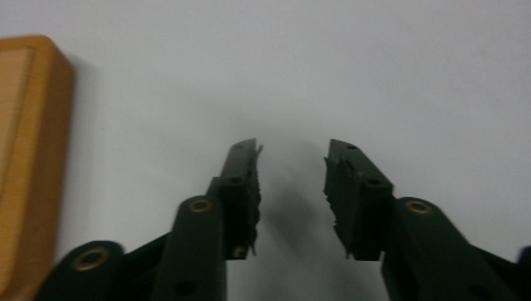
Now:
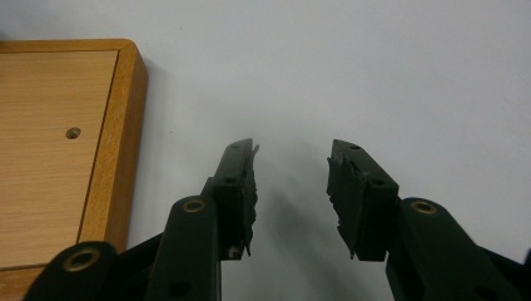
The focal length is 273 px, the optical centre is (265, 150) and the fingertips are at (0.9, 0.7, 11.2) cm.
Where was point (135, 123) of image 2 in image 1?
[57, 123]
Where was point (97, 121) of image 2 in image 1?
[4, 124]
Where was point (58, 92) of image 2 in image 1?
out of view
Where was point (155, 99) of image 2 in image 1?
[85, 97]
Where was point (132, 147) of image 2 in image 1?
[55, 149]
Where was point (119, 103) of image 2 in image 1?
[33, 103]
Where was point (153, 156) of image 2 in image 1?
[83, 155]
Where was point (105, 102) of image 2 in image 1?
[16, 103]
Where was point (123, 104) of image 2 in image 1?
[37, 104]
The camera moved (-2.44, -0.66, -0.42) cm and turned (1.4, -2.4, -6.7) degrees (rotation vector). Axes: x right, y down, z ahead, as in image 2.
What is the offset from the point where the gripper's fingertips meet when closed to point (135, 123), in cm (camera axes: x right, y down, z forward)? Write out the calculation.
Same point in image 1: (57, 123)
Lens distortion: small
Corrected for the turn = (57, 123) rotated by (-1.4, 2.4, 6.7) degrees = (79, 108)
Disparity in x = 79 − 135 = -56 px
Pixels from centre = 79 − 265 = -186 px
Depth = (focal length × move right − pixels from centre × move ahead) / disparity = (273 × (-2.44) − (-186) × (-0.42)) / (-56) = (-666.12 − 78.12) / (-56) = -744.24 / (-56) = 13.3 cm
Right of the camera = (x − centre x) × depth / focal length = (135 − 265) × 13.3 / 273 = -6.3 cm
Down from the camera = (y − centre y) × depth / focal length = (123 − 150) × 13.3 / 273 = -1.3 cm
From the fingertips = (right, down, depth) − fingertips = (-6.3, -1.3, 13.3) − (0.9, 0.7, 11.2) = (-7.2, -2.0, 2.1) cm
Would the fingertips close on that exact spot? no
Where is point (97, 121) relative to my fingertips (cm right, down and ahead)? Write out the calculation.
Same point in image 1: (4, 124)
Lens distortion: small
Corrected for the turn = (4, 124) rotated by (-1.4, 2.4, 6.7) degrees = (30, 103)
Disparity in x = 30 − 97 = -67 px
Pixels from centre = 30 − 265 = -235 px
Depth = (focal length × move right − pixels from centre × move ahead) / disparity = (273 × (-2.44) − (-235) × (-0.42)) / (-67) = (-666.12 − 98.7) / (-67) = -764.82 / (-67) = 11.4 cm
Right of the camera = (x − centre x) × depth / focal length = (97 − 265) × 11.4 / 273 = -7.0 cm
Down from the camera = (y − centre y) × depth / focal length = (121 − 150) × 11.4 / 273 = -1.2 cm
From the fingertips = (right, down, depth) − fingertips = (-7.0, -1.2, 11.4) − (0.9, 0.7, 11.2) = (-7.9, -1.9, 0.2) cm
Would the fingertips close on that exact spot? no
